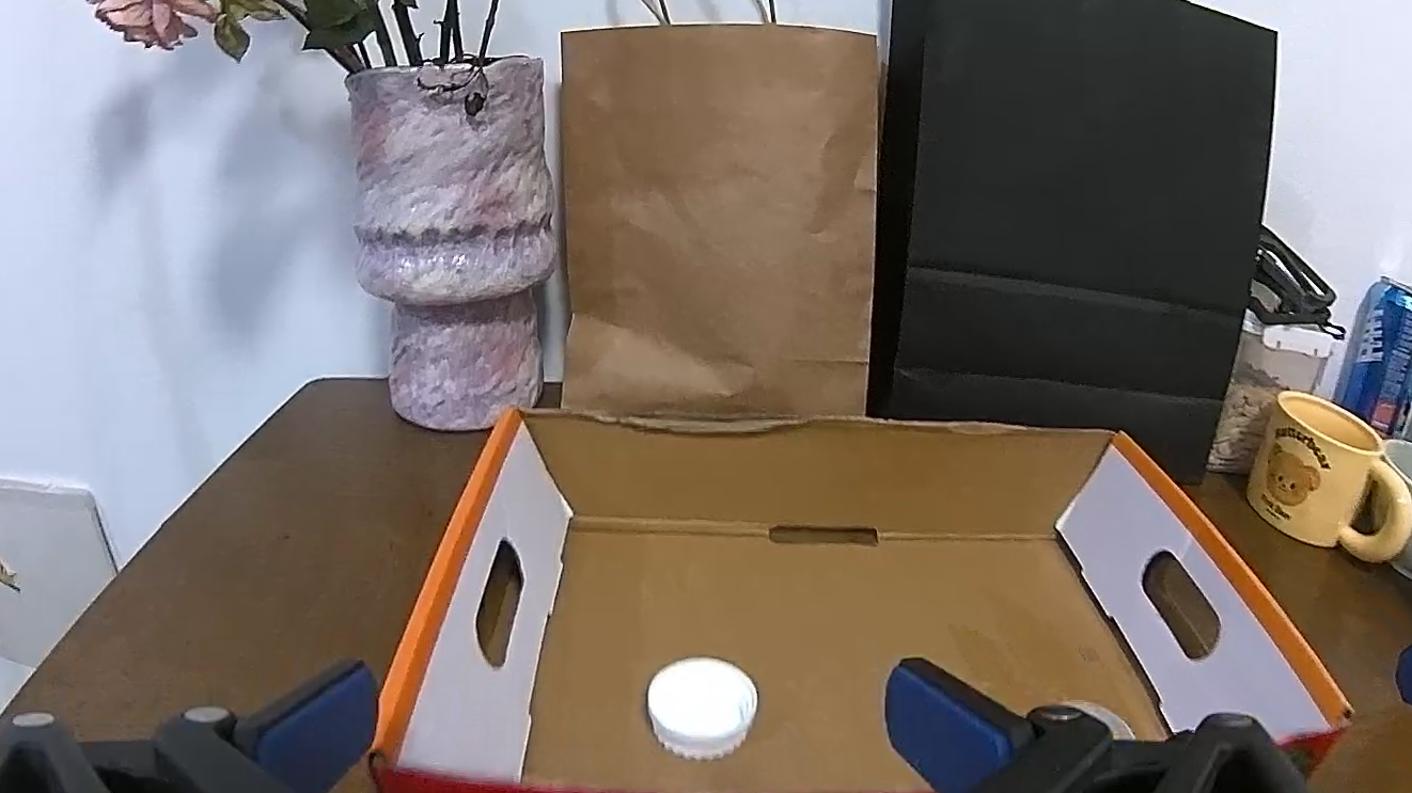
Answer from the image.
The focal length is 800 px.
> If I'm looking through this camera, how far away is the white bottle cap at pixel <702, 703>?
293 mm
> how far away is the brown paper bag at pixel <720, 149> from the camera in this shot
466 mm
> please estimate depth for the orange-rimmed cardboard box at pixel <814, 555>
401 mm
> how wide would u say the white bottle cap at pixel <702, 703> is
41 mm
